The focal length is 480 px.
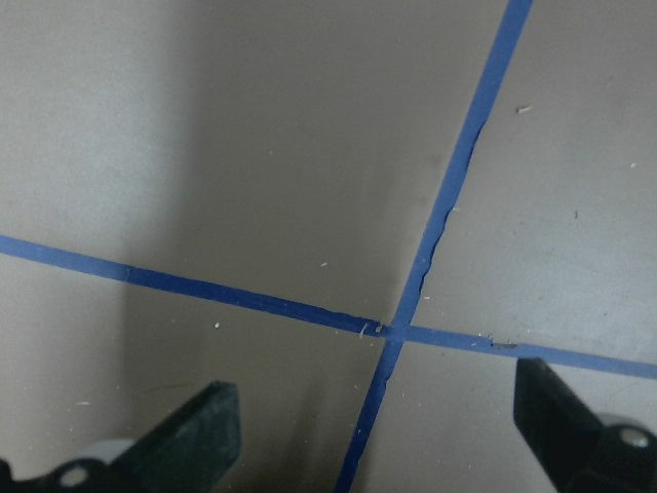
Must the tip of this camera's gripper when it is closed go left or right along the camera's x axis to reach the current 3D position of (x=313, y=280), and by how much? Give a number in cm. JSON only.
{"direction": "left", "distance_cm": 2.4}

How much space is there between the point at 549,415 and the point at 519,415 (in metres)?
0.02

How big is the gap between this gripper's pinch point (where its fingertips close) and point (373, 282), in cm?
10.4

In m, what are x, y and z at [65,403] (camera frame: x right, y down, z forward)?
(-0.166, 0.097, 0.293)

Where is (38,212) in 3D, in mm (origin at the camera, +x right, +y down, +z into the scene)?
(-150, -16, 240)

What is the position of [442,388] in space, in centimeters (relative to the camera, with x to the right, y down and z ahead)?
(6.5, 8.8, 29.4)

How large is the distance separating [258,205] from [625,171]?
0.604 feet

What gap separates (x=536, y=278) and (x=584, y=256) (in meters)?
0.03

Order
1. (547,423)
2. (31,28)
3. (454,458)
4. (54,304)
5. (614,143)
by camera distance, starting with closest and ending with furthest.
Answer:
(547,423) → (31,28) → (614,143) → (54,304) → (454,458)

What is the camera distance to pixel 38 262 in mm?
252

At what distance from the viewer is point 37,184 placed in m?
0.23

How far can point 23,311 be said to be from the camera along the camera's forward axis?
0.27m

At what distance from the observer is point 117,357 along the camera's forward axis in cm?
27.8

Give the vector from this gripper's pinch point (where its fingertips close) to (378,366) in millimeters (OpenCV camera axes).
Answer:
(13, 33, 126)

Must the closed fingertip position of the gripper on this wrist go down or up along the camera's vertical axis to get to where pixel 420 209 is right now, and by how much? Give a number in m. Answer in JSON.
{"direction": "up", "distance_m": 0.057}

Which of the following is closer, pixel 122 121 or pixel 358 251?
pixel 122 121

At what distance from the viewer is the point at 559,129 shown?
0.751 feet

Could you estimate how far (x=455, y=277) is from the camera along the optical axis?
0.26 m

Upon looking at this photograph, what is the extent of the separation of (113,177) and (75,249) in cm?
4.7

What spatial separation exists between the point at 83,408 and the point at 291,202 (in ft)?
0.61

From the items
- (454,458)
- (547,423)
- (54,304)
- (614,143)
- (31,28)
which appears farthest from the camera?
(454,458)

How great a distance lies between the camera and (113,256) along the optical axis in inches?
9.90

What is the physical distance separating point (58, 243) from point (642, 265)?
0.31 m

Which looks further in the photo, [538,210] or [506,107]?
[538,210]

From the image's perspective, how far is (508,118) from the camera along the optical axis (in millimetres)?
226

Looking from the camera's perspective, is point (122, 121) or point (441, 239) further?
point (441, 239)

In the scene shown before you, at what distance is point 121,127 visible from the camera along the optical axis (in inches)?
8.80
